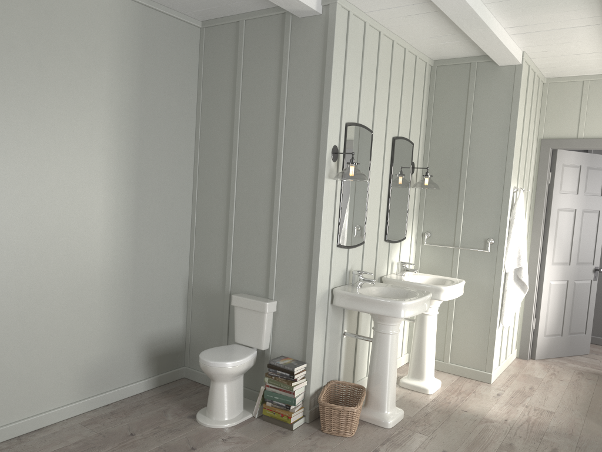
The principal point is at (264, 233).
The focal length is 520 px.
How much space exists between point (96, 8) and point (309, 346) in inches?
100

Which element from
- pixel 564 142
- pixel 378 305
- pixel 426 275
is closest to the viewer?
pixel 378 305

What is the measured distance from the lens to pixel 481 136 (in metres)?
4.45

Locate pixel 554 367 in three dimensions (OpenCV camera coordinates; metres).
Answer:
(2.81, 1.29, 5.03)

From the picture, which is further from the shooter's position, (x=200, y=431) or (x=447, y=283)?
(x=447, y=283)

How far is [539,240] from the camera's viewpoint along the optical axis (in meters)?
5.10

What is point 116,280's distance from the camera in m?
3.56

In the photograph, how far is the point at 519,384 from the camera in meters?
4.49

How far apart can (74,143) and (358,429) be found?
2589mm

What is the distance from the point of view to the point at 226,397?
342 centimetres

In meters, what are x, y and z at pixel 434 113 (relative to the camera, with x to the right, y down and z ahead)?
(1.53, -1.08, 4.68)

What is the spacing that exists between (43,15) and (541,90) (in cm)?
442

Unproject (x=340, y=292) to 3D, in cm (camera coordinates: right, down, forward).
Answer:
(51, 39, 350)

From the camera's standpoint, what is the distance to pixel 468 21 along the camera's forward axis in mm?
3307

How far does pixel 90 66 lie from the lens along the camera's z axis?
323 cm

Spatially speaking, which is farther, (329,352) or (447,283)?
(447,283)

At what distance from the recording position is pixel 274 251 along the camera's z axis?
3606 mm

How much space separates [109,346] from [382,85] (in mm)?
2742

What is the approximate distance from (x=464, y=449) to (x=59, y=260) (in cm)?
278

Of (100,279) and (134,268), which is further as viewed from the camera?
(134,268)

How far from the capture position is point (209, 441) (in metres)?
3.16

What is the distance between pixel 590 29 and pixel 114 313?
3829 millimetres

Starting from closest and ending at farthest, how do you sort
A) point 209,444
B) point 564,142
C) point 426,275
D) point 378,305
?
1. point 209,444
2. point 378,305
3. point 426,275
4. point 564,142
